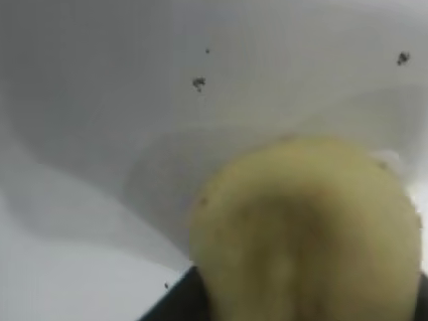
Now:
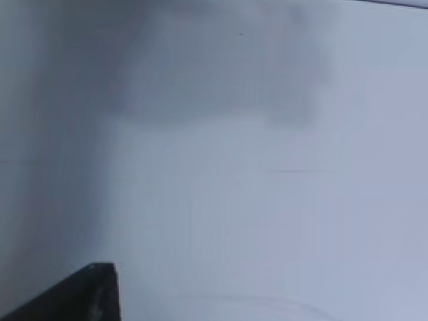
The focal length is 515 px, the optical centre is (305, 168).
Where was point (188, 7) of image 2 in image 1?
out of view
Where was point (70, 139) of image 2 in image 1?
out of view
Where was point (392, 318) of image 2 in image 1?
out of view
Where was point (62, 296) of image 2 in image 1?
on the gripper
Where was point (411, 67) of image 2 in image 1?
out of view
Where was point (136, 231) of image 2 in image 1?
out of view
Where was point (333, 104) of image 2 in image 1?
out of view
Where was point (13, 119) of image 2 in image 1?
out of view
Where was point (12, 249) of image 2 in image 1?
out of view
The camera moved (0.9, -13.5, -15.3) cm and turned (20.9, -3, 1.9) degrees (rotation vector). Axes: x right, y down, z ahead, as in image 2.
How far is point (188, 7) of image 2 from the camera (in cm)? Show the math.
Match in image 1: out of view, so can't triangulate
Depth ≈ 27.9 cm
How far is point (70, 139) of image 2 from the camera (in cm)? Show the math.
Match in image 1: out of view, so can't triangulate
Depth ≈ 27.8 cm
